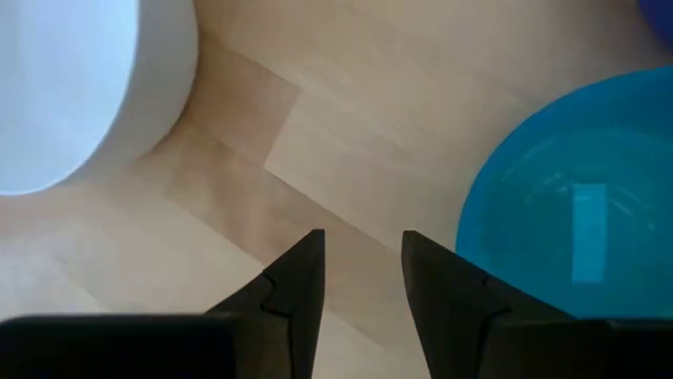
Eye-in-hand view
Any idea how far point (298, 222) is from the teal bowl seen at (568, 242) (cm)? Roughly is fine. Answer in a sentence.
The 3D distance between point (298, 222) and the teal bowl seen at (568, 242) comes to 13 cm.
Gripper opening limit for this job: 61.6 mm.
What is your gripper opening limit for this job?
61.6 mm
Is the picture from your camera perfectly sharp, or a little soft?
A little soft
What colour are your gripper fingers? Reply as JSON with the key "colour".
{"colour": "black"}
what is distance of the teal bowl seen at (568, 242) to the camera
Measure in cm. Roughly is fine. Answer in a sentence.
From the lens, the teal bowl seen at (568, 242) is about 15 cm away.
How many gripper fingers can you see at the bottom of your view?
Two
